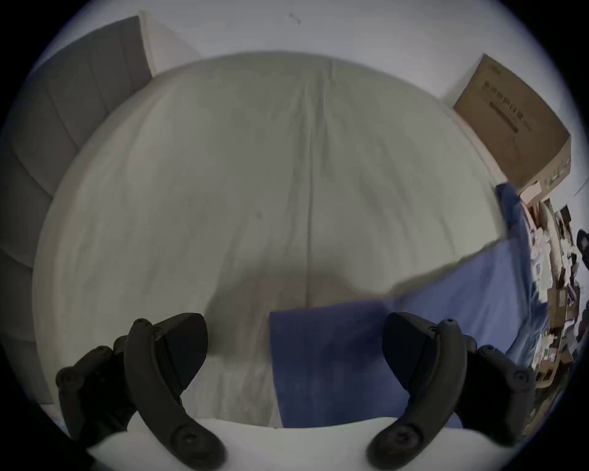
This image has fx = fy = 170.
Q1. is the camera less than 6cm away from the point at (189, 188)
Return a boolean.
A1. false

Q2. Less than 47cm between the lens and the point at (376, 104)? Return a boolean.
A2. true

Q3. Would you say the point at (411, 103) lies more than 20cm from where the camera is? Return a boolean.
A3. true

